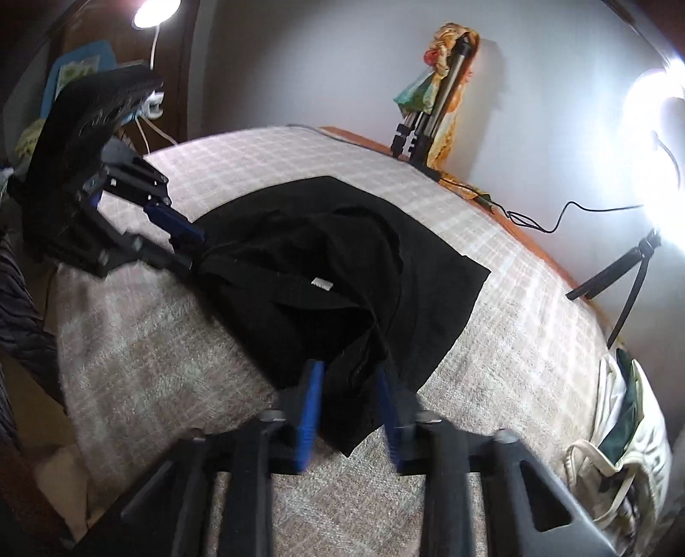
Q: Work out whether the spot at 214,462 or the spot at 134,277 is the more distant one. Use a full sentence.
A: Of the spot at 214,462 and the spot at 134,277, the more remote from the camera is the spot at 134,277.
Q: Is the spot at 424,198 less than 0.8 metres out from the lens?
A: yes
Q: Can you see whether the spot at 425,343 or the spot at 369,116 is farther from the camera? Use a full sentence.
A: In terms of distance to the camera, between the spot at 425,343 and the spot at 369,116 the larger belongs to the spot at 369,116.
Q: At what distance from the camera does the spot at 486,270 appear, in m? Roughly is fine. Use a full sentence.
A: Measured from the camera, the spot at 486,270 is 0.26 metres away.
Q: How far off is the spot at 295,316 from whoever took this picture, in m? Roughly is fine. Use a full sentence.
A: The spot at 295,316 appears at a camera distance of 0.16 metres.
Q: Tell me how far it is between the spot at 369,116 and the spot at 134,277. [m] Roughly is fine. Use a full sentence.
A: A straight line from the spot at 369,116 to the spot at 134,277 would be 0.61 metres long.
